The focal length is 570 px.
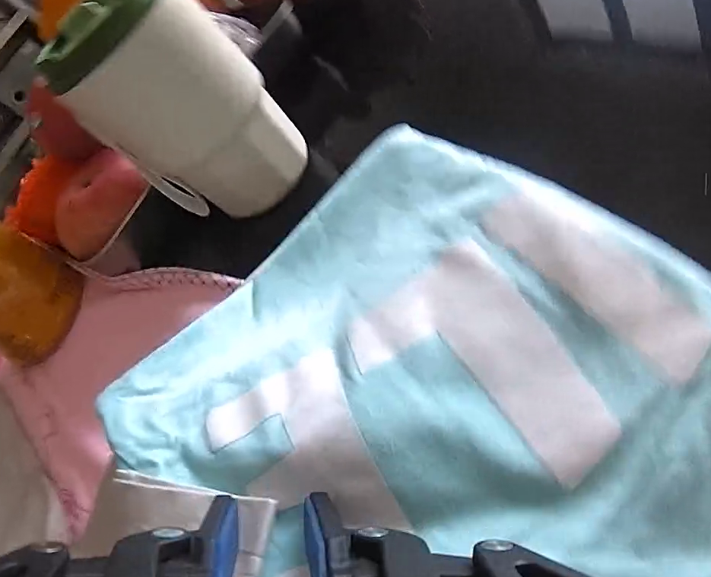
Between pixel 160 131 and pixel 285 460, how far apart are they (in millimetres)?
185

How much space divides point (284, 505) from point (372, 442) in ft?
0.11

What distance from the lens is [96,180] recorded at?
1.085 ft

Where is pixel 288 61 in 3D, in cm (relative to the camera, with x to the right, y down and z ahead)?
(-4.3, -16.4, 38.3)

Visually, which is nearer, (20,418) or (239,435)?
(239,435)

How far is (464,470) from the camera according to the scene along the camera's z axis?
139 mm

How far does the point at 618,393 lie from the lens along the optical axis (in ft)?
0.42

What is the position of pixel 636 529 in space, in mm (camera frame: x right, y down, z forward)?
(66, 51, 109)

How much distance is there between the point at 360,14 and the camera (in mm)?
393

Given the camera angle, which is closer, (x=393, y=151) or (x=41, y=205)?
(x=393, y=151)

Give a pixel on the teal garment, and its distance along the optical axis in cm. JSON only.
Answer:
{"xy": [567, 381], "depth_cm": 13.7}

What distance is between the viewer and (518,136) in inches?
9.88

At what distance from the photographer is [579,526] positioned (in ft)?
0.38

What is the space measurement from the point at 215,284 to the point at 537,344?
0.655 feet

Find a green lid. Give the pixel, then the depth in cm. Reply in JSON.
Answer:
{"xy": [103, 30], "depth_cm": 22.7}

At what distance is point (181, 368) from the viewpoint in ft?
0.71

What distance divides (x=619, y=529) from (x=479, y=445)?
43 mm

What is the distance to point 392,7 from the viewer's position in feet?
1.23

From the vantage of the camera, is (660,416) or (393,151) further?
(393,151)
